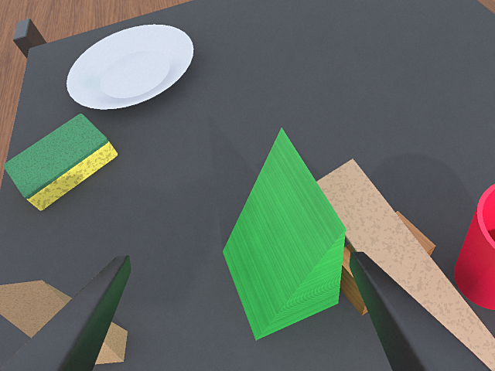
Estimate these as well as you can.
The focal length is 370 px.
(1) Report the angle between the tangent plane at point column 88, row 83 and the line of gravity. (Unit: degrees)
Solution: 65 deg
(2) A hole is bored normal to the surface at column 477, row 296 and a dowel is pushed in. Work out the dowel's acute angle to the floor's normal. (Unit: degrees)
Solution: 83 deg
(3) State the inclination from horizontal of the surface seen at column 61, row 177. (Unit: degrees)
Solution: 89 deg
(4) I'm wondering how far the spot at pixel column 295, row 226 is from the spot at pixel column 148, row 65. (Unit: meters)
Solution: 0.389 metres
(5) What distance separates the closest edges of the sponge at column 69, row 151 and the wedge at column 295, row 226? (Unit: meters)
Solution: 0.186 metres
